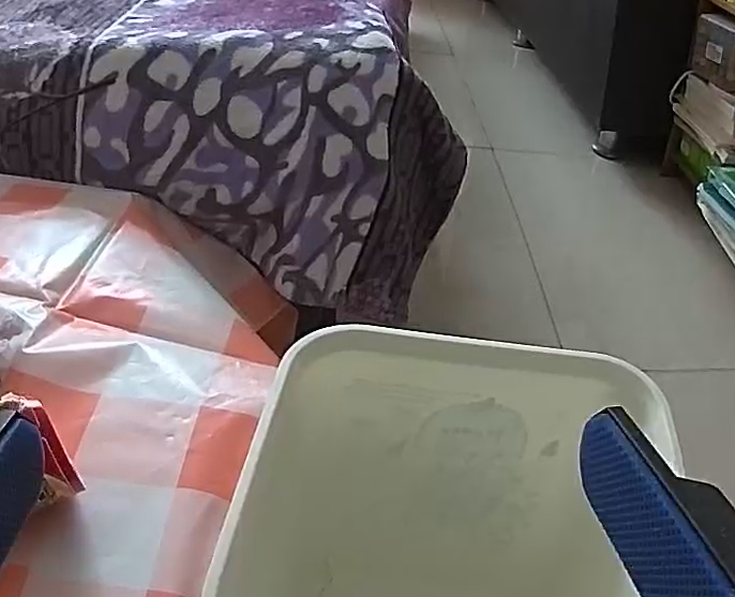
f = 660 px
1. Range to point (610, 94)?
Around 1.118 meters.
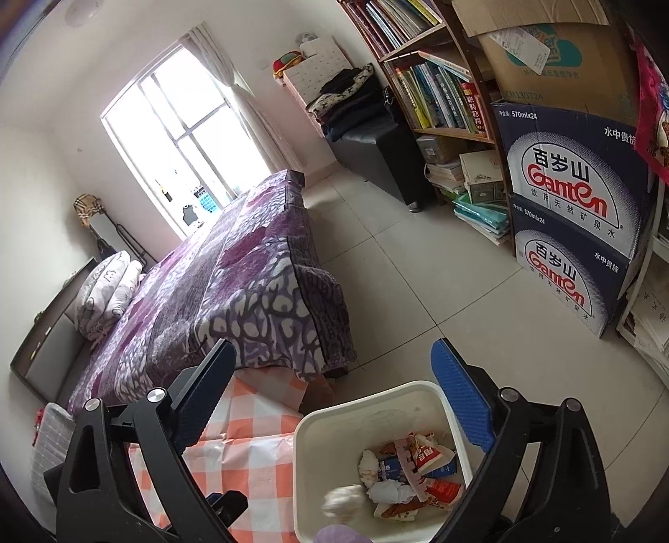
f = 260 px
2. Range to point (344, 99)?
Around 1.351 meters.
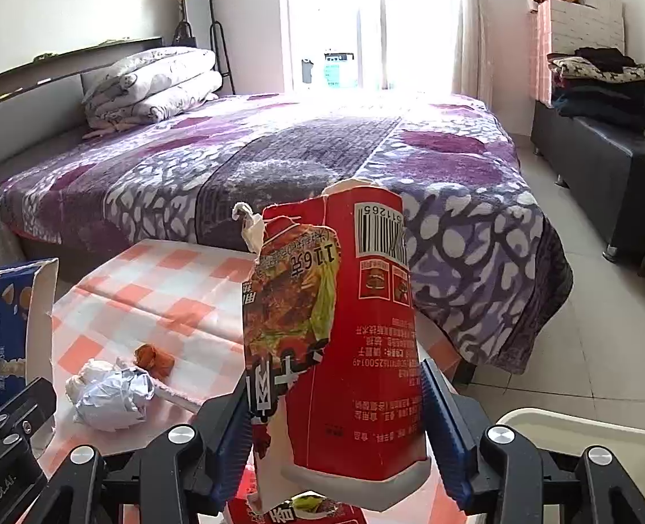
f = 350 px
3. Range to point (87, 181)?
Around 0.747 meters.
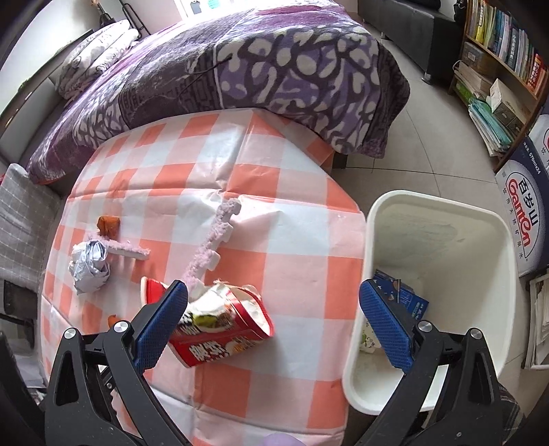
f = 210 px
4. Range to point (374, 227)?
Around 0.185 meters.
